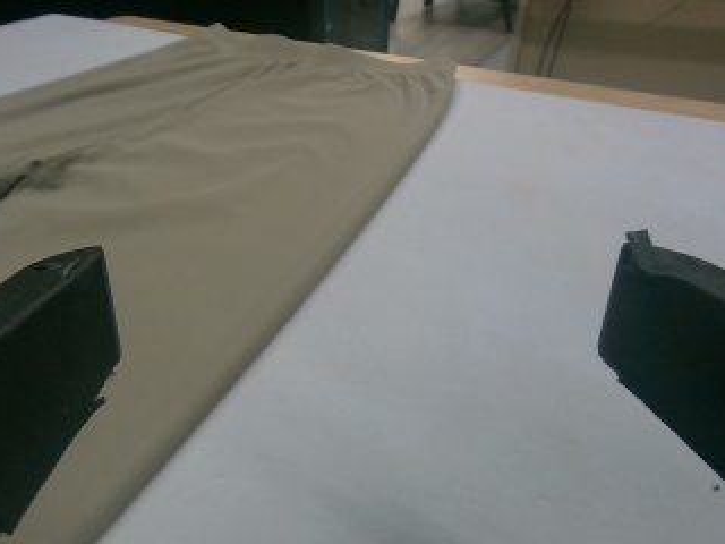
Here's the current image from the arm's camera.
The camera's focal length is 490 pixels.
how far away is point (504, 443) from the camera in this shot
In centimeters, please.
15.1
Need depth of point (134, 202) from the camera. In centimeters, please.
25.7
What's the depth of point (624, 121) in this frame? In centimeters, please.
34.1
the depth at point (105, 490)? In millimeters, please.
137
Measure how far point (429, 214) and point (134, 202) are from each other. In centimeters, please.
15.7
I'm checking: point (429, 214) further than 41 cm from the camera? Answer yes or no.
No
